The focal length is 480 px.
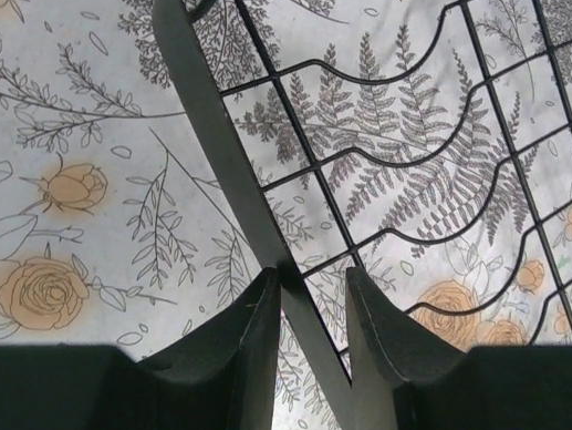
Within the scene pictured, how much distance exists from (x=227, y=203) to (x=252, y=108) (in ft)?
0.13

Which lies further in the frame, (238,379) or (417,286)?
(417,286)

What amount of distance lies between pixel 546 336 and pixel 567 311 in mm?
19

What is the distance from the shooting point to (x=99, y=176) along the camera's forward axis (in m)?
0.18

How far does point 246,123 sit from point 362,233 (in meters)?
0.07

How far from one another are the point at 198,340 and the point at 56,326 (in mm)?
115

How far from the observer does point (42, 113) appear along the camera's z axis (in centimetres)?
17.1

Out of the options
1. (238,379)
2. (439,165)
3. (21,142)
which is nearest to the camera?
(238,379)

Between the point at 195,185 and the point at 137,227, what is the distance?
2.7 cm

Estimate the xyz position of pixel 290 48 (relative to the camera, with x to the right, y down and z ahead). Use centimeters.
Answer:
(0.2, -6.8, 19.5)

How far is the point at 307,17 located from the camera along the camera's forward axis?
19.6 cm

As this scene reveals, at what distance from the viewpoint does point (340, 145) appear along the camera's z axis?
0.672 ft

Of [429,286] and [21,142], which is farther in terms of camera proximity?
[429,286]

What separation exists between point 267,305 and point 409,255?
0.13 m

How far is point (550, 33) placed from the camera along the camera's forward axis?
0.768 ft

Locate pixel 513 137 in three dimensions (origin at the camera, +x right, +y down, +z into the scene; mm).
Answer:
(116, -39, 232)

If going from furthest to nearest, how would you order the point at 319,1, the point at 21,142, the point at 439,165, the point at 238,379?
the point at 439,165 → the point at 319,1 → the point at 21,142 → the point at 238,379

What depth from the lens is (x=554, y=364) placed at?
0.03 metres

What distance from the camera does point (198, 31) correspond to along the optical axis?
18.4 cm

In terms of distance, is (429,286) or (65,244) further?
(429,286)

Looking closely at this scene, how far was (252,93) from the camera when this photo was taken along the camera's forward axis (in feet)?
0.63

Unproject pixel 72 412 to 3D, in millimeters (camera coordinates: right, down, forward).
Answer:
(-14, 13, 32)

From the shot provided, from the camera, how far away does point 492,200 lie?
231mm
